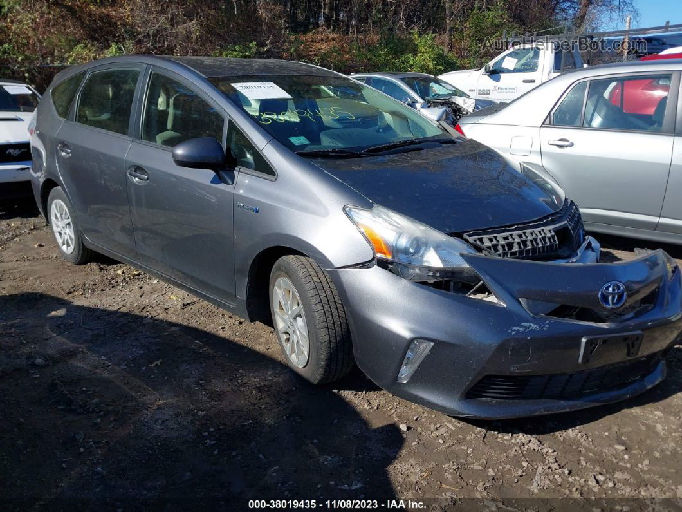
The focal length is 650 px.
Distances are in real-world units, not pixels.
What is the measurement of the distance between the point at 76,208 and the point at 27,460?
98.7 inches

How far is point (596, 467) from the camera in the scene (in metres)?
2.82

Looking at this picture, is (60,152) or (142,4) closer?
(60,152)

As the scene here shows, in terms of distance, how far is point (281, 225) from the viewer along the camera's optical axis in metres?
3.33

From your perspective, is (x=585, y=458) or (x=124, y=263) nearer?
(x=585, y=458)

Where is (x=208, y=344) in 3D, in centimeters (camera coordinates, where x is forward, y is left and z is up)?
(405, 82, -55)

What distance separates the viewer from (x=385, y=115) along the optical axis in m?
4.36

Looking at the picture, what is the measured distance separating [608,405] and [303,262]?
1.71 m

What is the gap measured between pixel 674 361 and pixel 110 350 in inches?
131

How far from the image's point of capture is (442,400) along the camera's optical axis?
114 inches

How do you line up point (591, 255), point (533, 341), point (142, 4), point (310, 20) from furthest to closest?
point (310, 20) > point (142, 4) > point (591, 255) > point (533, 341)

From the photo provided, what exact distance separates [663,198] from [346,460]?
11.6ft

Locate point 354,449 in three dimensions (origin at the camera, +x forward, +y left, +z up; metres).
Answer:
(2.98, -0.06, -0.88)

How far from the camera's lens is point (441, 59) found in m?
22.2

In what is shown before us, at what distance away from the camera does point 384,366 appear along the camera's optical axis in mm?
2967

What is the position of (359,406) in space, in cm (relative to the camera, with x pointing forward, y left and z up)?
(332, -10, -76)

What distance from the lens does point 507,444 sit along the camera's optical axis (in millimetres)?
2992

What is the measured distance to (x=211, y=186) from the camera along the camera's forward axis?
3.71 meters

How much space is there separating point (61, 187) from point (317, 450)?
3375 mm

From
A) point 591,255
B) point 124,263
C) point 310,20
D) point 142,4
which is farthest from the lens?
point 310,20

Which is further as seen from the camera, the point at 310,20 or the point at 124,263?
the point at 310,20

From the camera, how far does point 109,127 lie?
4617mm

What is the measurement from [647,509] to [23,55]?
14204 mm
